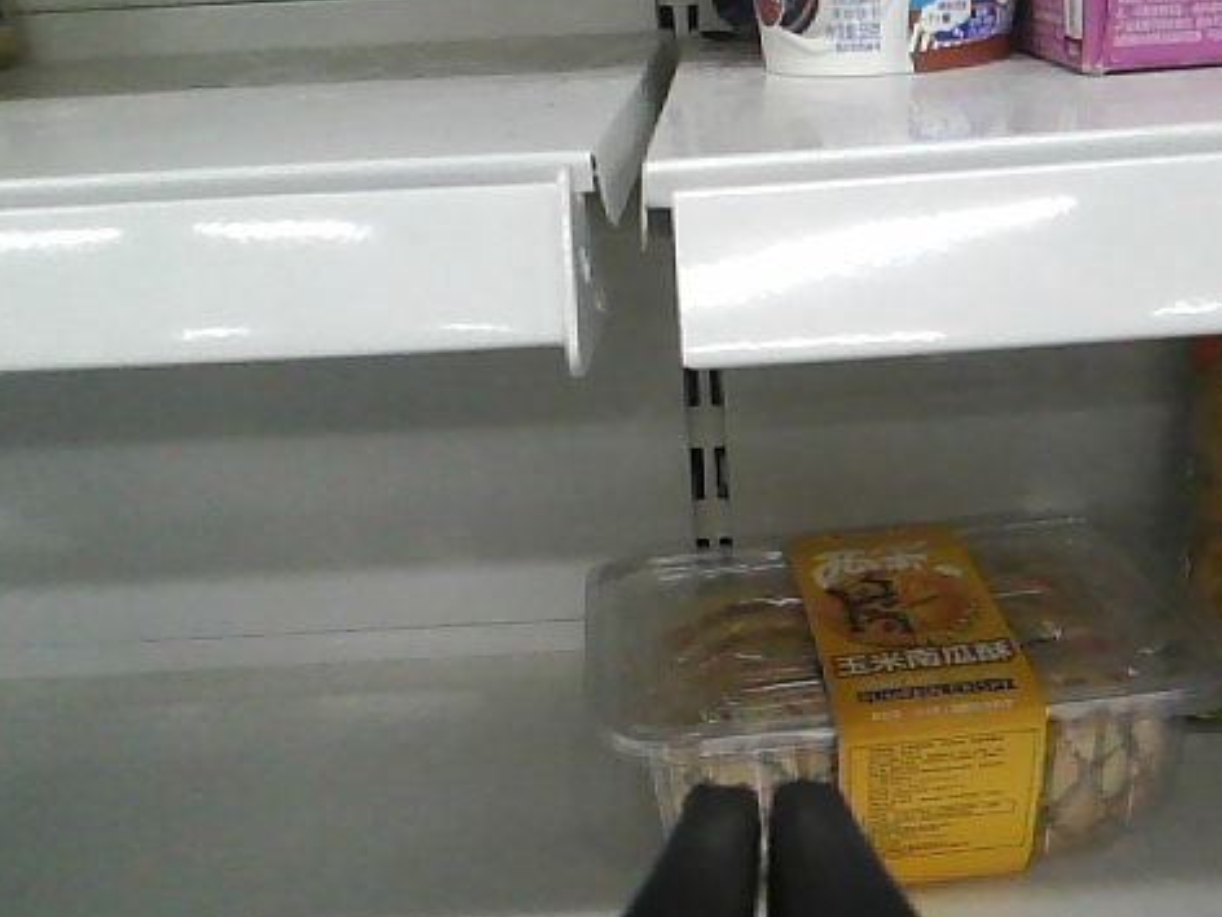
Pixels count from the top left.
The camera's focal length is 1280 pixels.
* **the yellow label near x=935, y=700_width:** 2.8 inches
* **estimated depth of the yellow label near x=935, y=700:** 17.2 inches
